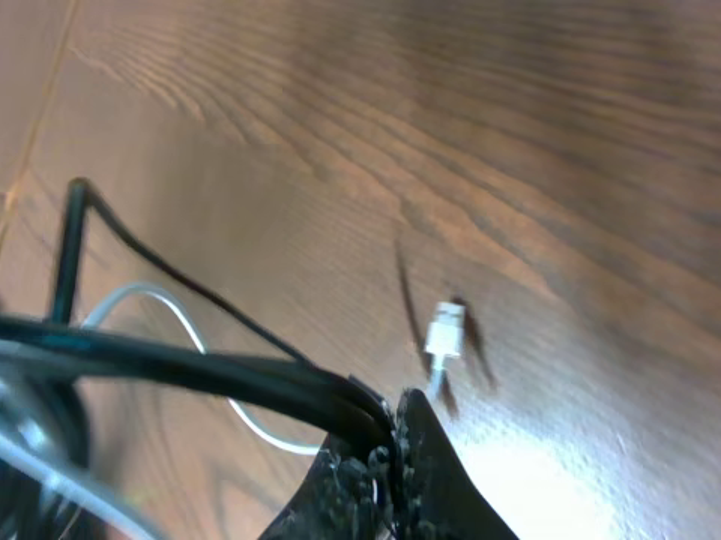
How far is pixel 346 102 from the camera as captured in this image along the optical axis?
31.0 cm

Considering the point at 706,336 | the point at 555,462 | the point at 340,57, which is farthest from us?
the point at 340,57

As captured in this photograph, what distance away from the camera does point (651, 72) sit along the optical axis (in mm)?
191

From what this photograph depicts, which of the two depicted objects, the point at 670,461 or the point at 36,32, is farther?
the point at 36,32

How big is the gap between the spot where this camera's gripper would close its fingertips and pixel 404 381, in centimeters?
15.8

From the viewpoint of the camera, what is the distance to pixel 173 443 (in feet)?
1.26

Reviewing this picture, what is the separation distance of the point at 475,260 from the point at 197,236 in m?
0.26

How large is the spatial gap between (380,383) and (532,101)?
160mm

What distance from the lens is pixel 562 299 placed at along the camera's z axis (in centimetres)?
20.2

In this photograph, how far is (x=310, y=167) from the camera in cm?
32.3

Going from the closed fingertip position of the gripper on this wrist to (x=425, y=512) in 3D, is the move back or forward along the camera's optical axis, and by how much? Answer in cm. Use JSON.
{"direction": "back", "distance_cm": 3.4}

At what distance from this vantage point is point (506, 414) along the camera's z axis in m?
0.21

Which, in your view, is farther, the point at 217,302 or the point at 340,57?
the point at 217,302

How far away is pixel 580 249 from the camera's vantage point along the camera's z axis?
20.0 centimetres

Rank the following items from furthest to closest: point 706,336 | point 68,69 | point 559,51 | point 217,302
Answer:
point 68,69 → point 217,302 → point 559,51 → point 706,336

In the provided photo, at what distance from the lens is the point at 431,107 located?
0.862 feet

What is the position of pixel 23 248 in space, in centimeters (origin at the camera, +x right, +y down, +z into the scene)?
(-50.3, -3.3, 73.5)

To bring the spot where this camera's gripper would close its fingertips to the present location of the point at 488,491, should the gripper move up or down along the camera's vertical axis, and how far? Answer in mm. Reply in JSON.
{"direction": "down", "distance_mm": 63}

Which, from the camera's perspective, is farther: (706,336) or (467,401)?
(467,401)

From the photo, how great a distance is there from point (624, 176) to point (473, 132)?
0.08 m

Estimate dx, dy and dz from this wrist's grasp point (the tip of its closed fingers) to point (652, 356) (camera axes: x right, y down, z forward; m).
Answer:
(0.106, -0.002, 0.083)

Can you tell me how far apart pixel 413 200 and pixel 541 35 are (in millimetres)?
100

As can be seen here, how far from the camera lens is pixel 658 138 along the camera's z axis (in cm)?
18.6

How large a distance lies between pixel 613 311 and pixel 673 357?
26mm

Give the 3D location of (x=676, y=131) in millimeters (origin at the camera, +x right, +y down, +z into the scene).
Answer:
(122, -54, 183)

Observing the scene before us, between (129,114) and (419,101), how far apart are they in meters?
0.40

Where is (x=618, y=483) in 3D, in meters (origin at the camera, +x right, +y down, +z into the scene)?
(0.097, 0.080, 0.179)
